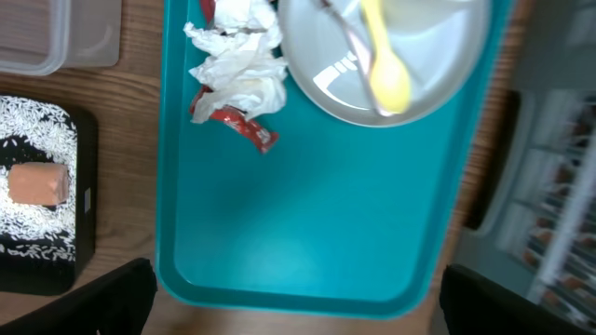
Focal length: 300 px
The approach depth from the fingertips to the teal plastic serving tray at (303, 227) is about 19.8 cm.
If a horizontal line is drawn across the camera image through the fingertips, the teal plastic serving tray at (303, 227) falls above it.
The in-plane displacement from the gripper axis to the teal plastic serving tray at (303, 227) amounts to 0.5 cm to the right and 13.1 cm down.
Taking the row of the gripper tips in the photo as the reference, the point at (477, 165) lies above it.
